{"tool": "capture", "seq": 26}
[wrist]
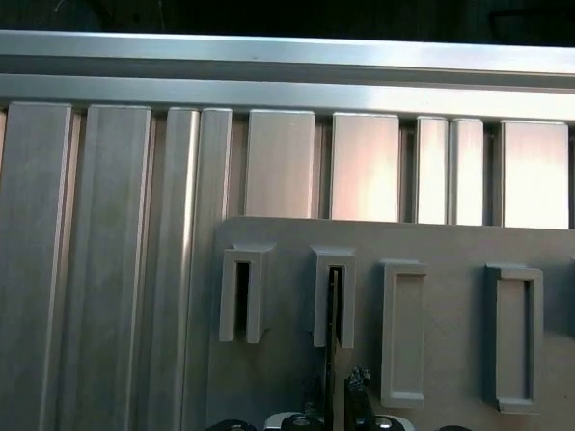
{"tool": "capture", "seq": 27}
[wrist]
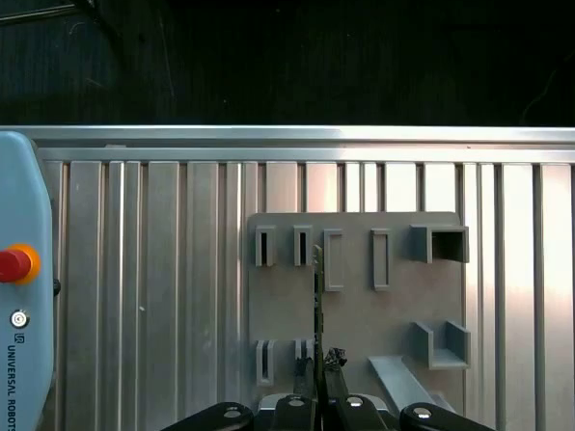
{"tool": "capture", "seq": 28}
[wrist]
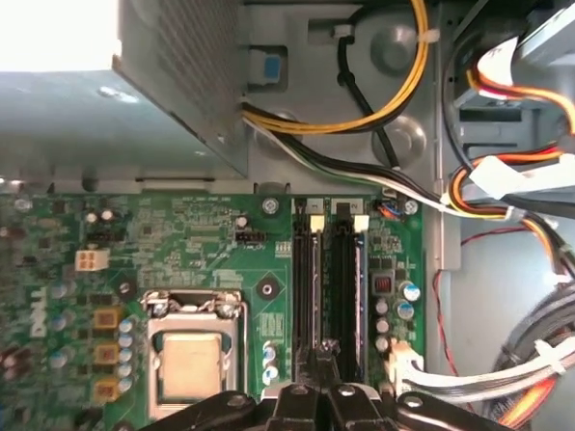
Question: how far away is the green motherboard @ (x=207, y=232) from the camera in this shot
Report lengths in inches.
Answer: 7.9 in

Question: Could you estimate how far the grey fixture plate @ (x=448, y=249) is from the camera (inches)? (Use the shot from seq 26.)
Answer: 6.7 in

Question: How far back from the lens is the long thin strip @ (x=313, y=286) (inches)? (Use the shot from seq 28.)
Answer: 7.5 in

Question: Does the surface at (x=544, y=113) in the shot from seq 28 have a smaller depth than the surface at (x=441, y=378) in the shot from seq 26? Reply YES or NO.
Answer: NO

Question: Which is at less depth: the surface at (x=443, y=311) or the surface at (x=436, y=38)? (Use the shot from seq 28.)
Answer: The surface at (x=436, y=38)

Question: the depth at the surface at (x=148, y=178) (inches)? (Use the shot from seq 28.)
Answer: 8.1 in

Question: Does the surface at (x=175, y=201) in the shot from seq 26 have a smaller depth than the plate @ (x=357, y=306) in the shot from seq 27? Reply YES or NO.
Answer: YES

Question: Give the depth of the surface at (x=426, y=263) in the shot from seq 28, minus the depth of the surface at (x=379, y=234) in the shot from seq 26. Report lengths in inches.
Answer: 1.3 in

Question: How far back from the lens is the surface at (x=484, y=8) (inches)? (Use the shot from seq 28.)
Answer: 6.6 in

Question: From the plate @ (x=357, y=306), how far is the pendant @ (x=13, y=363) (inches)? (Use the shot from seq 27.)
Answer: 12.7 in

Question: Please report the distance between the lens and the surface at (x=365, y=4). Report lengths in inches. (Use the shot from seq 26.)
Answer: 38.5 in

